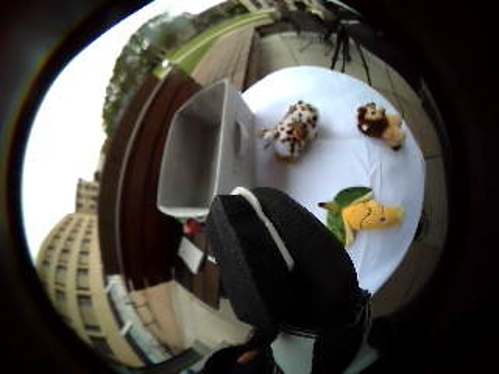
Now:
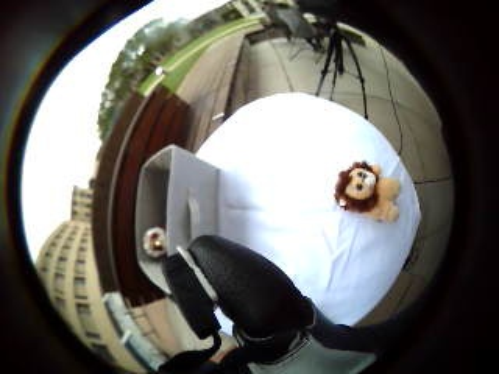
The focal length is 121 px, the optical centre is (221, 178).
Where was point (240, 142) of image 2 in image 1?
[274, 95]
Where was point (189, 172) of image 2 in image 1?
[237, 104]
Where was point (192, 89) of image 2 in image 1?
[205, 75]
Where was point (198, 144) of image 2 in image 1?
hidden
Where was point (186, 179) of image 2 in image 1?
[235, 108]
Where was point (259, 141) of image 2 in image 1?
[291, 93]
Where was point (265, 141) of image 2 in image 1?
[296, 92]
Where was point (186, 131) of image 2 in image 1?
hidden
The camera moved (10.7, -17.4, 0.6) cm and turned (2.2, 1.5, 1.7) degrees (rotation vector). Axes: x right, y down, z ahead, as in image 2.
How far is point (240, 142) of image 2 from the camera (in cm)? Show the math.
Match in image 1: (274, 95)
Lens distortion: too large to triangulate
Depth ≈ 35.5 cm
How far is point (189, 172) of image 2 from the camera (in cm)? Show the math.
Match in image 1: (237, 104)
Lens distortion: too large to triangulate
Depth ≈ 29.2 cm
